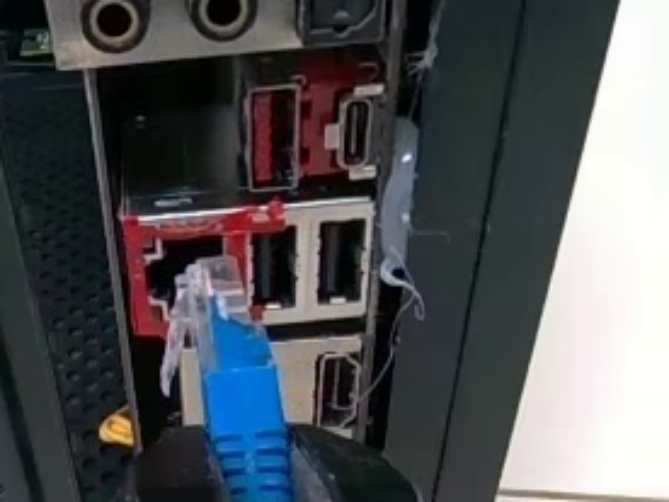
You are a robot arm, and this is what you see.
Query: Is the spot at (527, 352) at a shallower depth than the spot at (476, 127)?
A. Yes B. No
Result: B
Query: Work out how far the spot at (512, 153) is from the camera's viewpoint.
A. 12cm B. 5cm C. 7cm D. 3cm
Result: A
Query: Distance of the spot at (575, 32) from camera < 20cm?
A. Yes B. No
Result: A
Query: Compare the depth of the spot at (103, 117) and the spot at (393, 345); which is closer to the camera?
A. the spot at (103, 117) B. the spot at (393, 345)
Result: A
Query: The spot at (93, 40) is how far from the camera?
A. 21cm B. 10cm
Result: B
